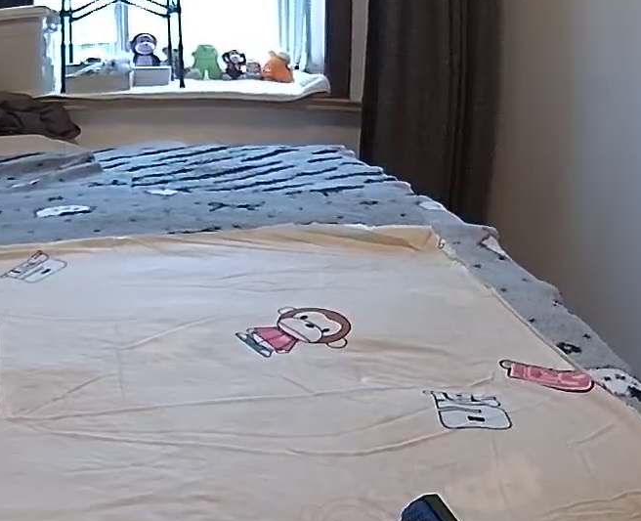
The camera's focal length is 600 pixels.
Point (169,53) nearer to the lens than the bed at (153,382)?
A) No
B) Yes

A) No

